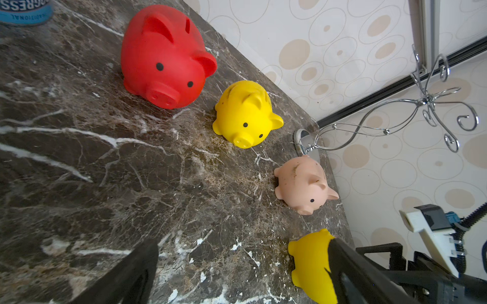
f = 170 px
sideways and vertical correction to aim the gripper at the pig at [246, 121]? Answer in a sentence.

Centering the claw on the pig at [246, 121] means moving it 8 mm to the right and 5 mm up.

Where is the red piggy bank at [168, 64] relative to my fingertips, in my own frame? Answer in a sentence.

For the jaws to reach the red piggy bank at [168, 64], they need to travel 79 mm to the left, 83 mm up and 142 mm forward.

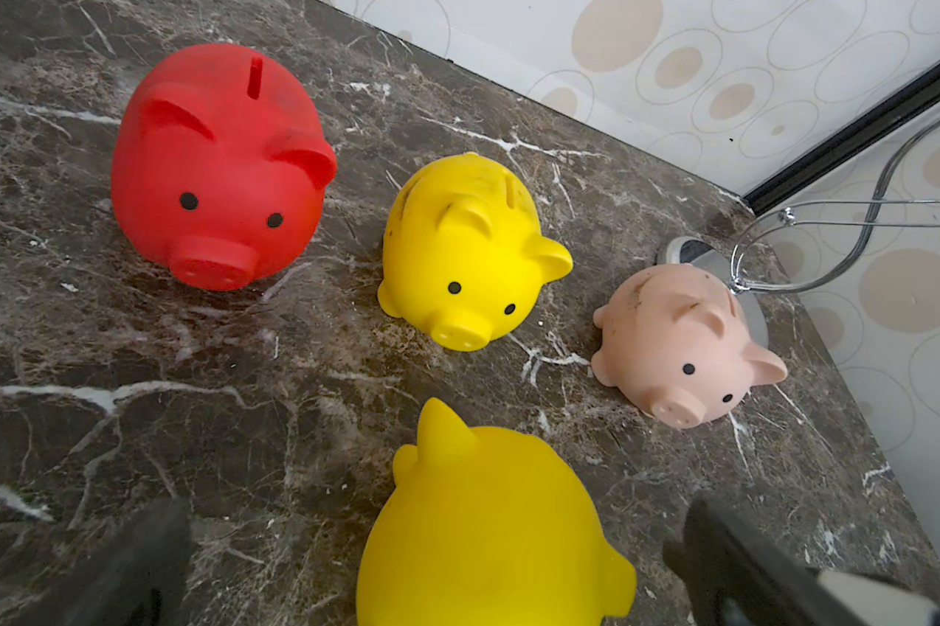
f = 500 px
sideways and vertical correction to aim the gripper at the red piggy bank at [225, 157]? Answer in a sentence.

Centering the claw on the red piggy bank at [225, 157] means moving it 89 mm to the left and 24 mm up.

